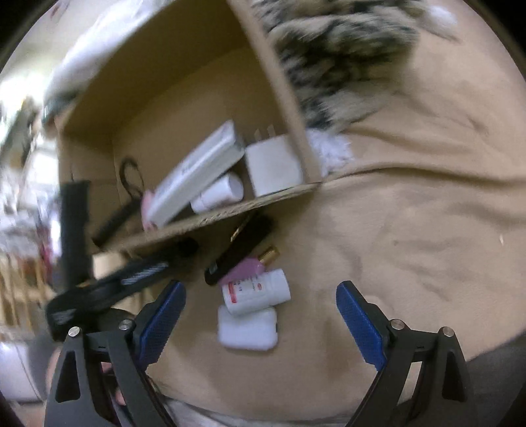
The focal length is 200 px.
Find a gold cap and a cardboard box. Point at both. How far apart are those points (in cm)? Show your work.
Gold cap: at (271, 254), depth ≈ 16.4 cm
Cardboard box: at (201, 65), depth ≈ 17.1 cm
Offset across the image ≈ 22.4 cm
Depth offset = 17.1 - 16.4 = 0.7 cm
Straight-line distance = √(offset across the image² + depth offset²) = √(22.4² + 0.7²) = 22.4 cm
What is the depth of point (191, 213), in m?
0.19
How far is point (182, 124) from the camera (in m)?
0.19
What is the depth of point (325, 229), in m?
0.15
